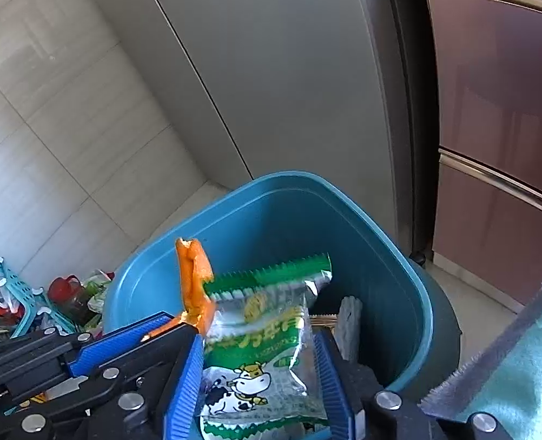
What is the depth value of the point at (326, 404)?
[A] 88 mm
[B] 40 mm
[A] 88 mm
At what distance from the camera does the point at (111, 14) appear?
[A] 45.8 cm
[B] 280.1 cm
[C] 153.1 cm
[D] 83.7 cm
[D] 83.7 cm
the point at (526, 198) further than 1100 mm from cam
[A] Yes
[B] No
[B] No
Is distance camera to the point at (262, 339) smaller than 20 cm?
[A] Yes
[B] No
[A] Yes
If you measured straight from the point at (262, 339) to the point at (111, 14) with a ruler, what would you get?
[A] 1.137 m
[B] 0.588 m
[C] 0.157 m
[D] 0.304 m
[A] 1.137 m
